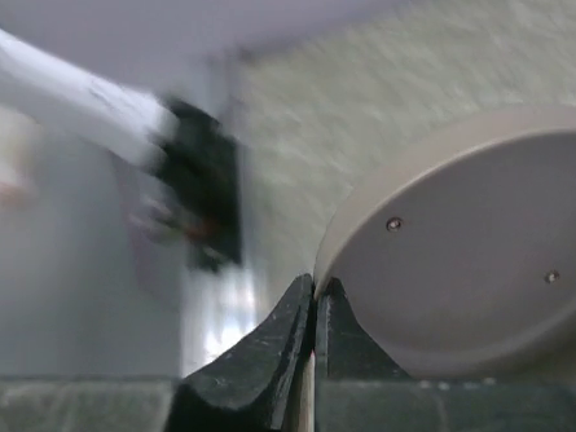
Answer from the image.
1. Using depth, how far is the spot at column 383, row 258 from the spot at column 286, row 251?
45.8 cm
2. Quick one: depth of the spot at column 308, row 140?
68.8 cm
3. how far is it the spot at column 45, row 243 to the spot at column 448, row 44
64.0 cm
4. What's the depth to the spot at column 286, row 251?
60.6 cm
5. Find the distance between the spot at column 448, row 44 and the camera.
67.6 cm
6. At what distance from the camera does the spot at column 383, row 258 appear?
15.0 cm
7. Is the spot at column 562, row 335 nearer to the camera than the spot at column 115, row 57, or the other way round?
the spot at column 562, row 335
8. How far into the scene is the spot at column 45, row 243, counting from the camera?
77.7 cm
